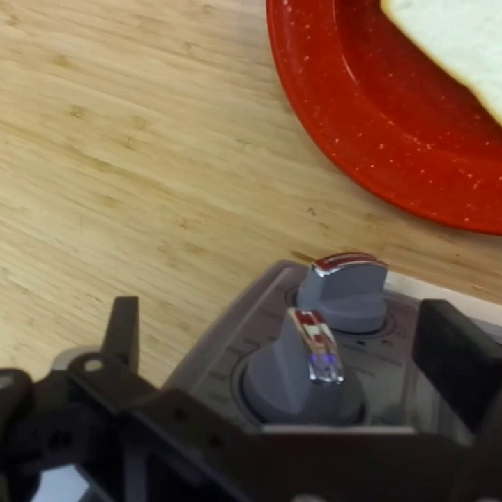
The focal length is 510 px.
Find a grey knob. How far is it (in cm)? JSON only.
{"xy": [342, 286], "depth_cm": 19.5}
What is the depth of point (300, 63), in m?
0.28
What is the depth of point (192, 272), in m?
0.36
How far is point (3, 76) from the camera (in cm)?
39.6
